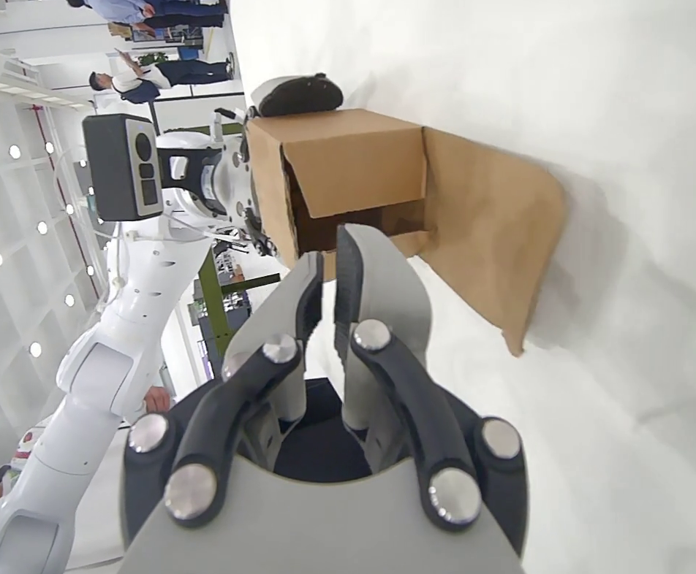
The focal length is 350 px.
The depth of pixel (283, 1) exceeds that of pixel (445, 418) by 23.1 centimetres.
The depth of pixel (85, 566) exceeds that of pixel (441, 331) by 48.7 centimetres.
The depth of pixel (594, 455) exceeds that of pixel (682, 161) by 5.8 centimetres.
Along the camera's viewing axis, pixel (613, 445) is 13.4 centimetres out.
